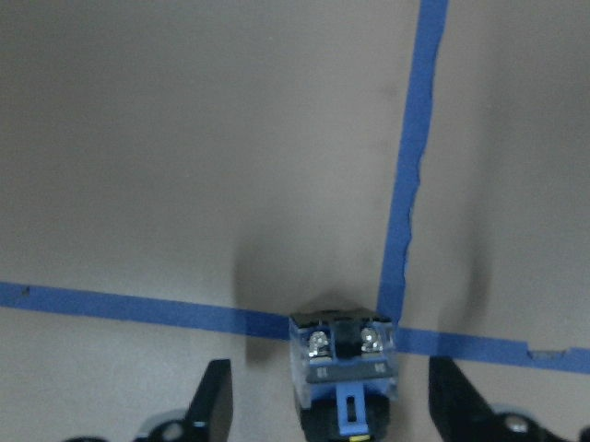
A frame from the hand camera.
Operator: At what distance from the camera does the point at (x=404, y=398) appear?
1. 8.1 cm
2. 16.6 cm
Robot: 2
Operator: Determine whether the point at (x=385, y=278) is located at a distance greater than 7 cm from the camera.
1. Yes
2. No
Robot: 1
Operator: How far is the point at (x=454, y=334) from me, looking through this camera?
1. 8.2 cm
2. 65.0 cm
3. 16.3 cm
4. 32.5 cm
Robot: 3
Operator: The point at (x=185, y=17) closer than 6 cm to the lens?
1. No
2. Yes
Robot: 1
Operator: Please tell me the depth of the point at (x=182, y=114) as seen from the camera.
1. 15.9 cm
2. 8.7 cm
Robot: 1
